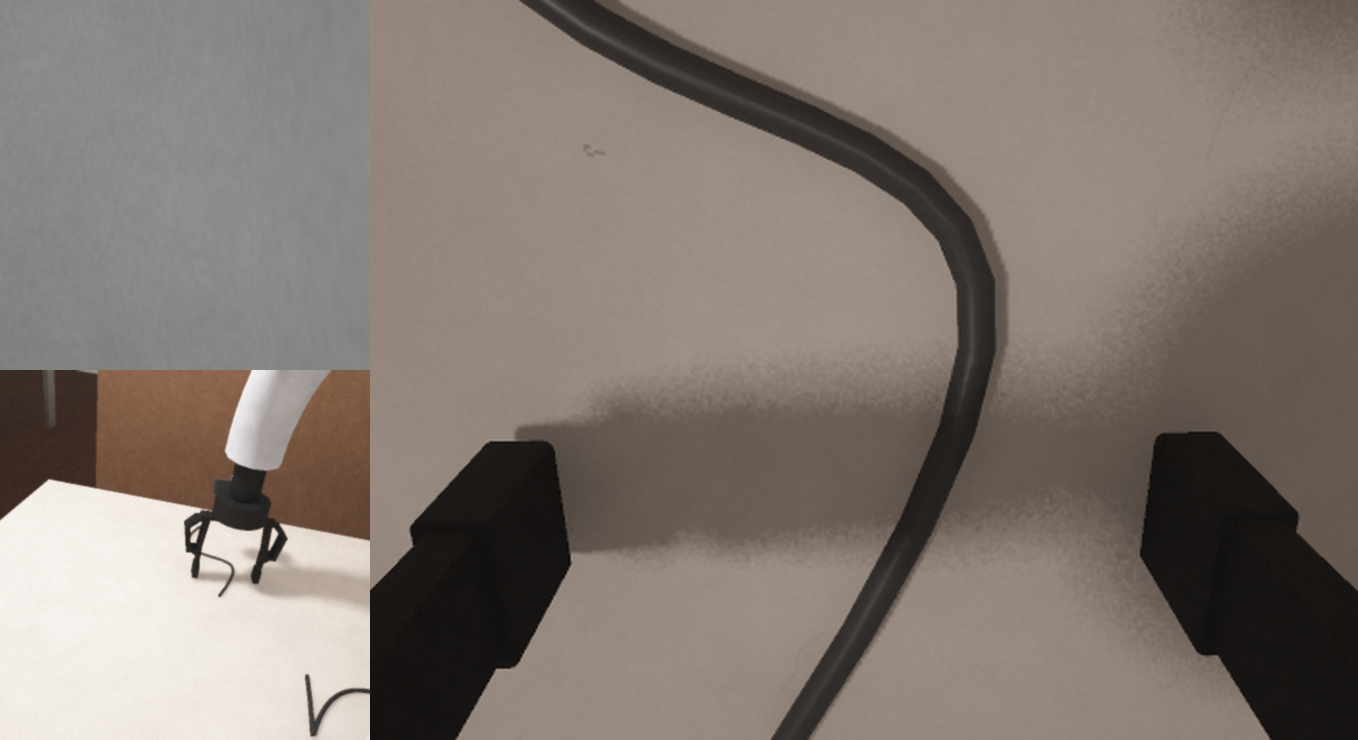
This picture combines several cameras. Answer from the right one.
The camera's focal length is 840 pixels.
How far away does the surface at (625, 526) sit from the point where this was shot? (in metres) Tell me briefly.
=> Looks like 0.131 m.
What's the z-distance of the surface at (1034, 87) from the camera? (in metres) Tell me briefly.
=> I'd estimate 0.109 m.
What is the true 3D distance from the surface at (398, 309) to the surface at (1034, 87)? (in metres) Tell me briefly.
=> They're about 0.093 m apart.
